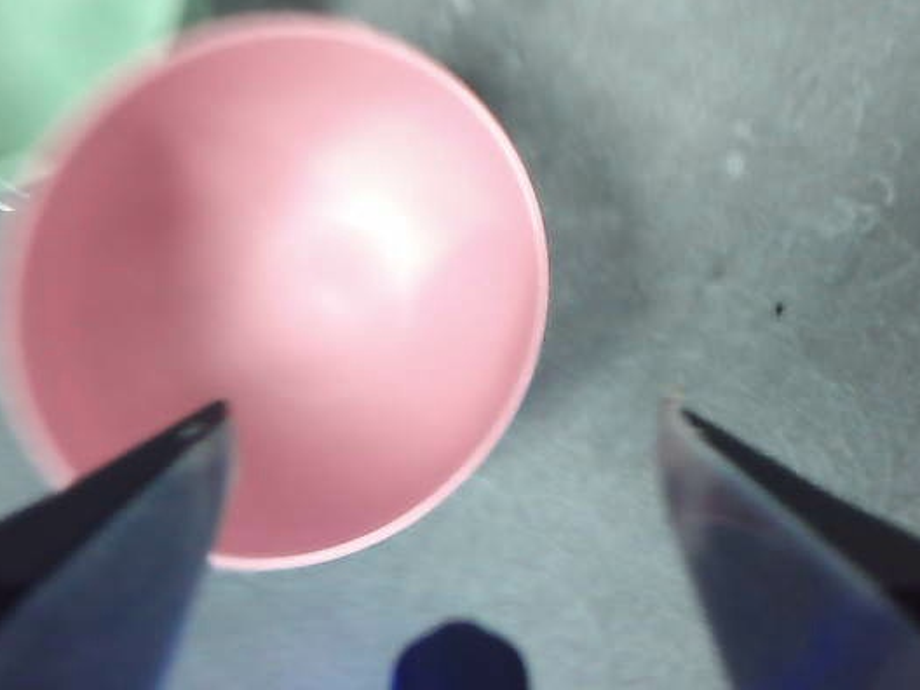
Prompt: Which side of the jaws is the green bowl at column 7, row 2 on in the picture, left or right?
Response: left

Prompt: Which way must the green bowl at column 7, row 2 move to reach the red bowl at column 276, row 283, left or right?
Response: right

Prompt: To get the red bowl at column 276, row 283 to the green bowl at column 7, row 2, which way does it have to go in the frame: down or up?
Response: up

